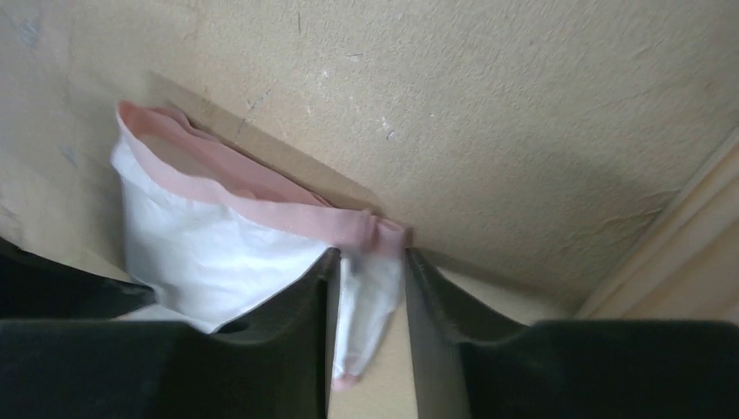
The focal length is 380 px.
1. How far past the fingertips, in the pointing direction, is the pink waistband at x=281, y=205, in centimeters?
2.4 cm.
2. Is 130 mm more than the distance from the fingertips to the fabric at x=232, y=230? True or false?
True.
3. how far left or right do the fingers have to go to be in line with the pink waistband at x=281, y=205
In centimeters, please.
4.0 cm to the left.
